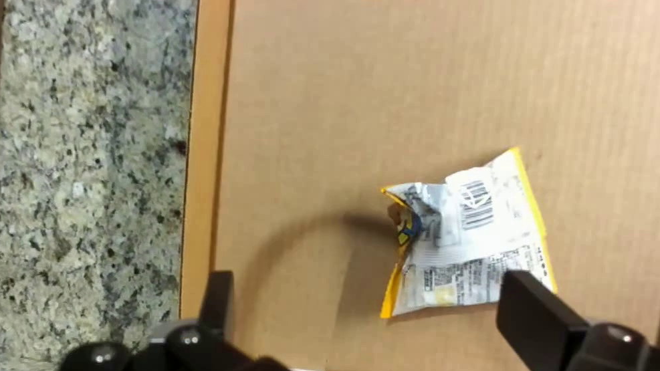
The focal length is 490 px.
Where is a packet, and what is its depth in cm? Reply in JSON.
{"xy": [467, 219], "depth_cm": 26.8}
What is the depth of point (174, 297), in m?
0.329
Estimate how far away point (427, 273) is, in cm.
28.1
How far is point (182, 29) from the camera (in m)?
0.310
